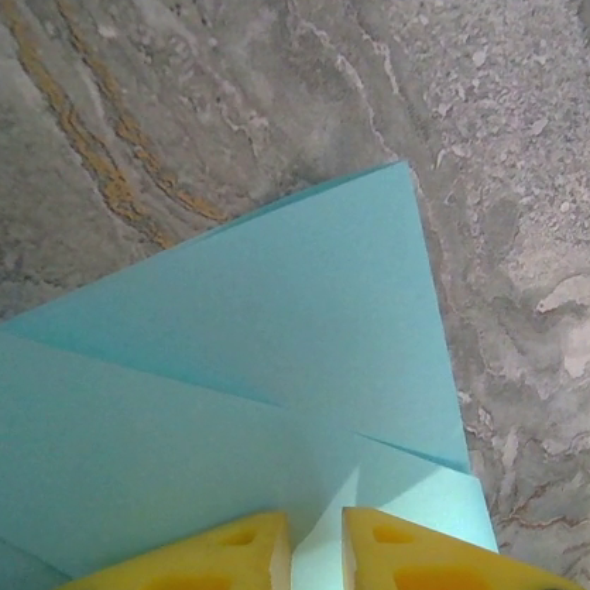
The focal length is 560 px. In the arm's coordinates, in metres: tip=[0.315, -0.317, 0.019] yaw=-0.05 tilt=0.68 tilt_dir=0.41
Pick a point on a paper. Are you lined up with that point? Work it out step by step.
Paper: at (301, 306)
Where the gripper would land if it went straight down: (300, 532)
Offset right in the image ≈ -0.001 m
Offset up in the image ≈ 0.039 m
Image right, in the arm's axes = (cos(yaw), sin(yaw)) = (cos(-0.05), sin(-0.05)) = (0.999, -0.050)
Image up, in the arm's axes = (-sin(yaw), cos(yaw)) = (0.050, 0.999)
Move = offset right · image right + offset up · image up = -0.001 · (0.999, -0.050) + 0.039 · (0.050, 0.999) = (0.001, 0.039) m
Target = tip + move = (0.315, -0.317) + (0.001, 0.039) = (0.316, -0.278) m
Distance to move = √(0.001² + 0.039²) = 0.039 m
Lined up (within 0.02 m)? 0.039 ≥ 0.02, so no
